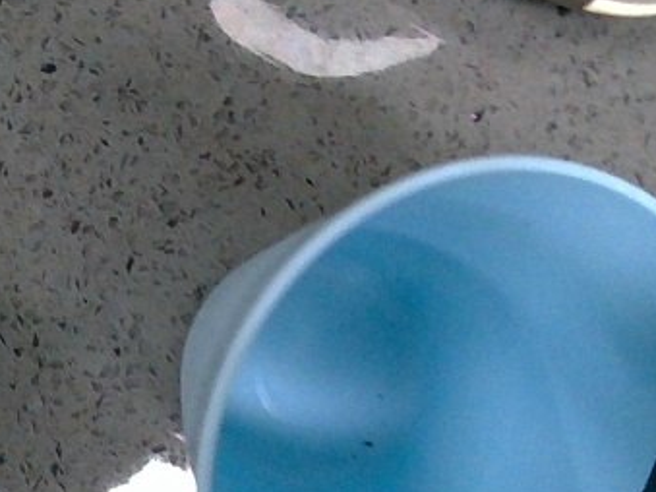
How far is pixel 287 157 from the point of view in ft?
0.554

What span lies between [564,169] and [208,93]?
0.090 m

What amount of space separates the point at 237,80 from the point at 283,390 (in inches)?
2.60

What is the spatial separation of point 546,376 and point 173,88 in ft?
0.301

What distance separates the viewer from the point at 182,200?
0.161 m

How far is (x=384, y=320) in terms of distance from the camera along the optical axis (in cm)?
17.3

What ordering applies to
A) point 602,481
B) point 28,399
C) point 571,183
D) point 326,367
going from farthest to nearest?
point 326,367 > point 28,399 > point 602,481 > point 571,183

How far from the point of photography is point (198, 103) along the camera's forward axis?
0.533 feet

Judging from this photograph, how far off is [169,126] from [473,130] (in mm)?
69

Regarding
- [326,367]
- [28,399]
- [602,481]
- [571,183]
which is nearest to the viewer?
[571,183]

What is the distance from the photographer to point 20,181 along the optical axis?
0.490 ft

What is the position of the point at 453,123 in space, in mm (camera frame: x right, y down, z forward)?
(28, -27, 183)

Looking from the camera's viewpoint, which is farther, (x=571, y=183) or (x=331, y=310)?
(x=331, y=310)

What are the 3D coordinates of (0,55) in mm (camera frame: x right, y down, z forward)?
(-64, -37, 149)

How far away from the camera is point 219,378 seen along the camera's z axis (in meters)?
0.080

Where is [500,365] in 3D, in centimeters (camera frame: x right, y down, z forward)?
(3.2, 2.3, 14.9)

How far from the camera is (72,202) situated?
15.3cm

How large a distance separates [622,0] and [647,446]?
3.84 inches

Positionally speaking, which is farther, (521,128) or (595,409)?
(521,128)

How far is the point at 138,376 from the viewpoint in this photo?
156mm

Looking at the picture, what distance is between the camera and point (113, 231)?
15.5 cm

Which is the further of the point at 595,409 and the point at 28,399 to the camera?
the point at 28,399
